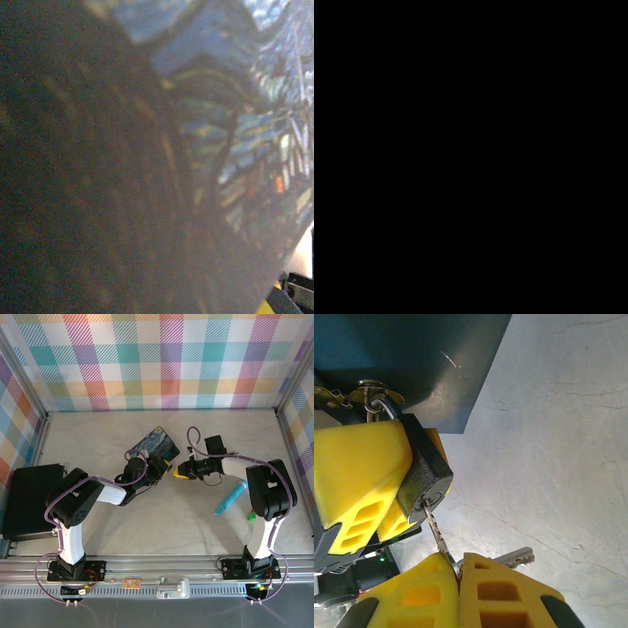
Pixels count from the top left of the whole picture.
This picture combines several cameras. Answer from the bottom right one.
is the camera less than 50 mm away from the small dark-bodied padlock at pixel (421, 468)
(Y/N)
N
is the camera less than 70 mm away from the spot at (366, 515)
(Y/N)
N
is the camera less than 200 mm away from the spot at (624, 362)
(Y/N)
Y
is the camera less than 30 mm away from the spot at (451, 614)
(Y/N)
N
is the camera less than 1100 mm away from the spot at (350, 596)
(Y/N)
Y
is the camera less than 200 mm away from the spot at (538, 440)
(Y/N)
Y
